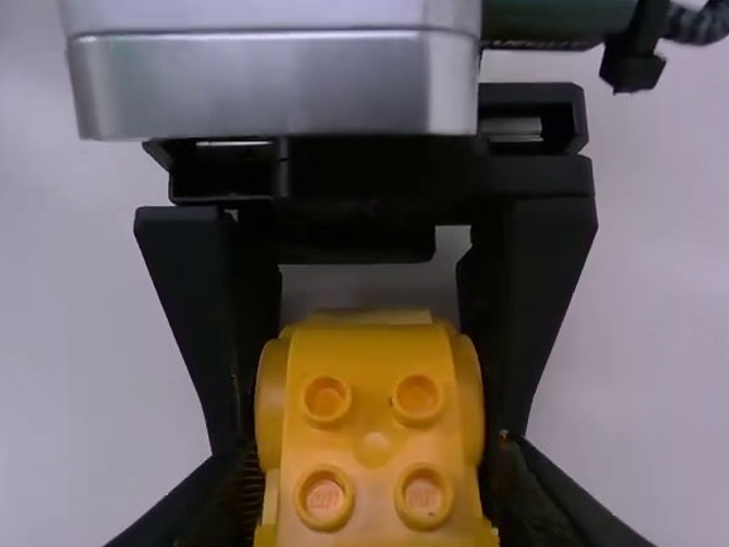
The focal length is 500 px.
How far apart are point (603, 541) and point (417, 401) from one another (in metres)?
0.040

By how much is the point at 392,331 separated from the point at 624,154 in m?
0.166

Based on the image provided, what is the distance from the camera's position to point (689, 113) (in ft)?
0.747

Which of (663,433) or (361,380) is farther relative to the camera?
(663,433)

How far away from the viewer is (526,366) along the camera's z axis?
4.20 inches

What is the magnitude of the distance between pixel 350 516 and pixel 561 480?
0.111 feet

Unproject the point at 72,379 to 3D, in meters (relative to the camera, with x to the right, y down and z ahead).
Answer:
(-0.093, 0.034, 0.157)

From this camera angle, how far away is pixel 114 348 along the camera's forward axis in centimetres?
16.3

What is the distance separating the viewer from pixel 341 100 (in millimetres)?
61

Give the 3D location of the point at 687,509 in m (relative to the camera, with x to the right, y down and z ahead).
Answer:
(0.087, 0.063, 0.130)

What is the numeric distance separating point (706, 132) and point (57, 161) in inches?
11.42

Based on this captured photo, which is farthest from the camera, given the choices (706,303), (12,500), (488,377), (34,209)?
(34,209)

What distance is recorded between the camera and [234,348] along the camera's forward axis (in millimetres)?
107

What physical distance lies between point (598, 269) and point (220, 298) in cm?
13.5

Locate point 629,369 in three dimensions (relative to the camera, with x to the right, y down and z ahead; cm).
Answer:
(8.4, 3.0, 15.4)

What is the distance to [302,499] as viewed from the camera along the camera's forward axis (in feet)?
0.267

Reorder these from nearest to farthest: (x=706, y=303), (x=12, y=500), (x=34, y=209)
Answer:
(x=12, y=500) → (x=706, y=303) → (x=34, y=209)

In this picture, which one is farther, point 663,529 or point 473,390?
point 663,529

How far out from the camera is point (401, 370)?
0.312 ft

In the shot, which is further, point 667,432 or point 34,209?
point 34,209

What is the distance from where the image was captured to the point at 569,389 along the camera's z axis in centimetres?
15.0

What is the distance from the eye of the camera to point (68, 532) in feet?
0.430

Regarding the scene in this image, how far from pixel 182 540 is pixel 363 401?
0.122 ft
